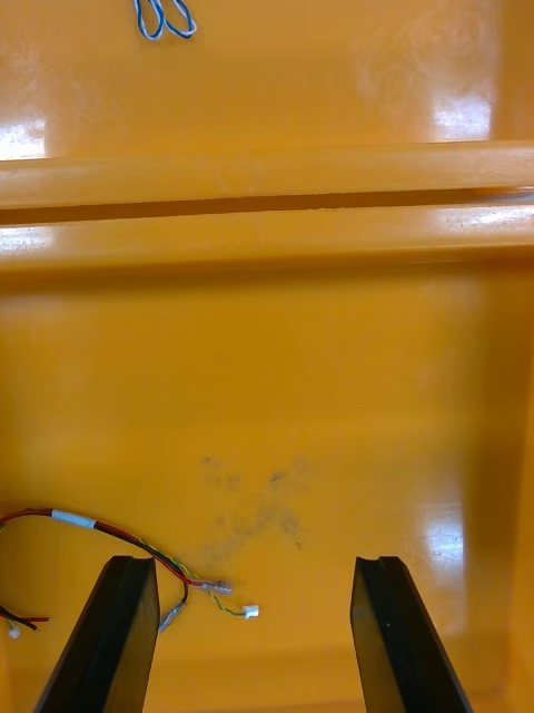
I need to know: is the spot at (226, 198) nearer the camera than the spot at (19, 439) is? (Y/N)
Y
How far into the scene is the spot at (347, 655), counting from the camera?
26.1 centimeters from the camera.
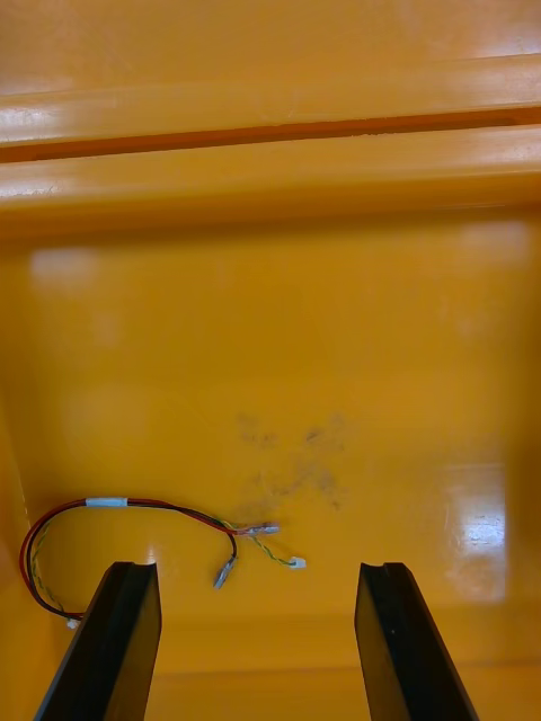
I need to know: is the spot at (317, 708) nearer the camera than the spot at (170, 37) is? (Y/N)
N
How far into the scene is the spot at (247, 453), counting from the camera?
23.8 centimeters from the camera.
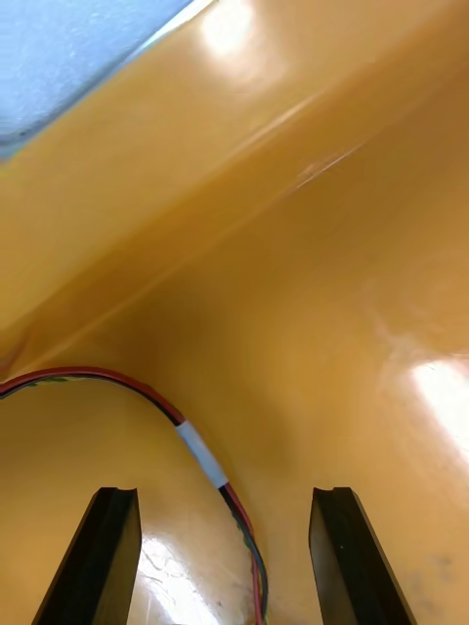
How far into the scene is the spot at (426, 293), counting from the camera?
11.2 centimeters from the camera.
